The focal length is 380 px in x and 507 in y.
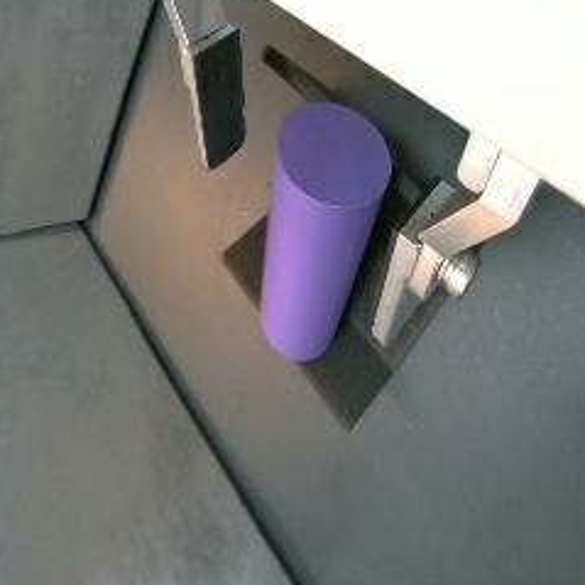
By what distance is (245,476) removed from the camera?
313 mm

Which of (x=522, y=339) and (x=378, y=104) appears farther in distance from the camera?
(x=378, y=104)

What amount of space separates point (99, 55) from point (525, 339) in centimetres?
35.6

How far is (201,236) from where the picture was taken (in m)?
0.31

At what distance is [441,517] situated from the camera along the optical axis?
237mm

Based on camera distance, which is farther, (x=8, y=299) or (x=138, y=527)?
(x=8, y=299)

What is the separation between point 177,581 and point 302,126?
0.26m

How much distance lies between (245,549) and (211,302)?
0.15 meters

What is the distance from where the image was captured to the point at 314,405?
0.28 metres

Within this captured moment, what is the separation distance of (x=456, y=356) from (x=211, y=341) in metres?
0.19

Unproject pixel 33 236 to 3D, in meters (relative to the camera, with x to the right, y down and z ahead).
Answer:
(-0.270, -0.044, 0.386)

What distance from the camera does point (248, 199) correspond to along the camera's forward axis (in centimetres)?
28.8

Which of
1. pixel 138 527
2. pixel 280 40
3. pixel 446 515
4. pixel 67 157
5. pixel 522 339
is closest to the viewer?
pixel 522 339

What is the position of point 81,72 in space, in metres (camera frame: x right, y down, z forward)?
(-0.184, -0.144, 0.325)

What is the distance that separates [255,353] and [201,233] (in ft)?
0.29

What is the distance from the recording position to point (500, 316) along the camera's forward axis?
0.21 m

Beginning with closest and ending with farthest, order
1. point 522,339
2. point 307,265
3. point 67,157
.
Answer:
point 307,265 → point 522,339 → point 67,157

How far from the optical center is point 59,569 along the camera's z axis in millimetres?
283

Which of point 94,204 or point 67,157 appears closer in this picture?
point 67,157

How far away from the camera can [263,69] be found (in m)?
0.27

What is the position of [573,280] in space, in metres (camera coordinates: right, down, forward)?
(0.141, -0.005, 0.195)

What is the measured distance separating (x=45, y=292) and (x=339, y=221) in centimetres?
33.5

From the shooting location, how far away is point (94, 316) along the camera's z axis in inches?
14.01
